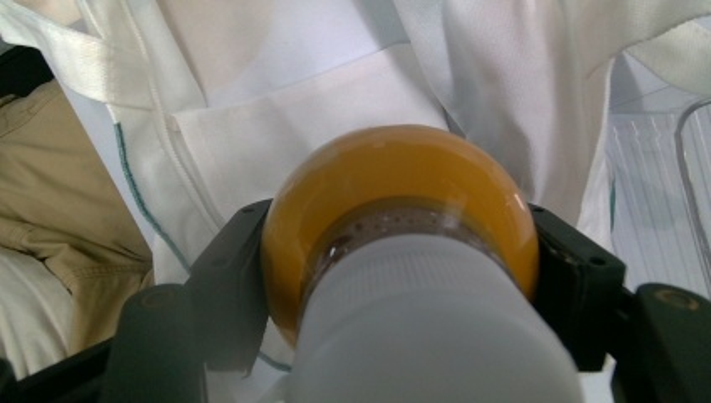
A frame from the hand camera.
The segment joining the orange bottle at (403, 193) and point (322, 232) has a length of 19 millimeters.
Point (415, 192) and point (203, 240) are 125 millimeters apart.
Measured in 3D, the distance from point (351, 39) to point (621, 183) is 179 millimeters.
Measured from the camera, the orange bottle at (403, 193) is 76 millimeters away.
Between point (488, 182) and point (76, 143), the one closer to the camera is point (488, 182).
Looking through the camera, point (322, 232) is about 76 millimeters away.
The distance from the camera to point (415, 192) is 76 millimeters.
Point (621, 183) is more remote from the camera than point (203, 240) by 44 millimeters.
